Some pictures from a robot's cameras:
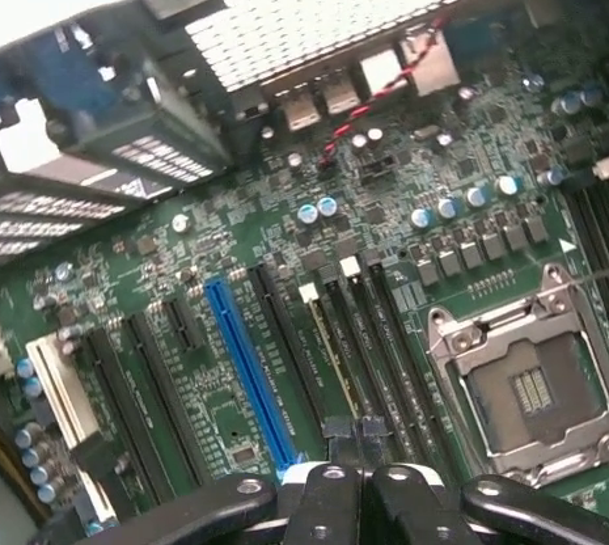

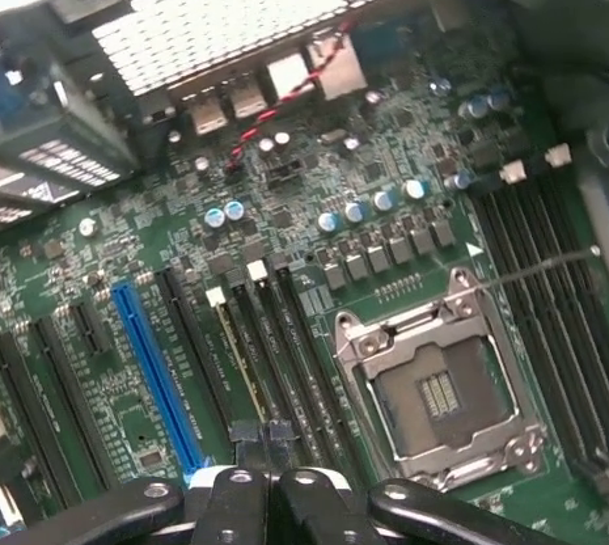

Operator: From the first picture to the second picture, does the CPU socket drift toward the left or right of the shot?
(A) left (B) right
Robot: A
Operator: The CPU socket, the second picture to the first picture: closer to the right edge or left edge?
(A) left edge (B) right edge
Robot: B
